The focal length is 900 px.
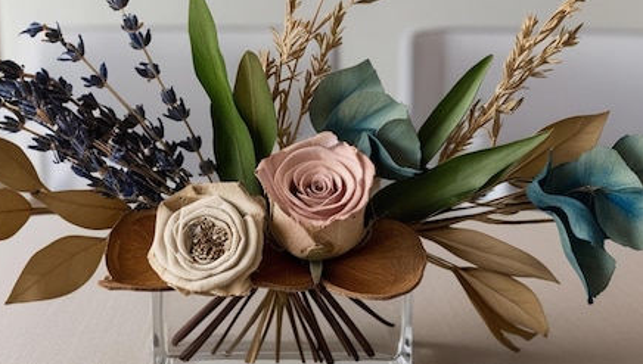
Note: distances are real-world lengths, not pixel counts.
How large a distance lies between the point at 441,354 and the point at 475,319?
0.08 meters

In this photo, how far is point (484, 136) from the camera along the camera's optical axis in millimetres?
1440

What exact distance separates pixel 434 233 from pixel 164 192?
19 cm

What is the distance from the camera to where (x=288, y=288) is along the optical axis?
1.84ft

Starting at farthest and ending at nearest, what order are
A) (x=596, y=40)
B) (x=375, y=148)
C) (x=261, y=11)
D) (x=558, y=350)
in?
(x=261, y=11)
(x=596, y=40)
(x=558, y=350)
(x=375, y=148)

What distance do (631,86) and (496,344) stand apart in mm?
848

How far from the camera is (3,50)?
2.43 meters

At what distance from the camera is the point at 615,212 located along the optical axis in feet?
1.92

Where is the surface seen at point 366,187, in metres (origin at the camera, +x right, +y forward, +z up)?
(0.03, 0.56, 0.00)

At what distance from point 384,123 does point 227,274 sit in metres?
0.15

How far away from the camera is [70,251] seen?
610 mm

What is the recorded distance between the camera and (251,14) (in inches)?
91.5

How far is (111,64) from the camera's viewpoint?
142 cm

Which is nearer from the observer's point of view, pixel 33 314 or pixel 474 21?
pixel 33 314

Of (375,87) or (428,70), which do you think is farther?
(428,70)

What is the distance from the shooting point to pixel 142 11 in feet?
7.59

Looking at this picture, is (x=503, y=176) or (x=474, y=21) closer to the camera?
(x=503, y=176)

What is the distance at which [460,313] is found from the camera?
0.79 m

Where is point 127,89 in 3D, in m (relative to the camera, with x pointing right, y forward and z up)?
(-0.31, 1.43, 0.15)

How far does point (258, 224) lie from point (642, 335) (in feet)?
1.24

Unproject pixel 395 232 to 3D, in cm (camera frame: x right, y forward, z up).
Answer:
(5, 61, -3)

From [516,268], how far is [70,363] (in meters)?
0.34

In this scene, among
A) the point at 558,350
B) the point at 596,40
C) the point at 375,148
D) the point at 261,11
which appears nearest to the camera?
the point at 375,148
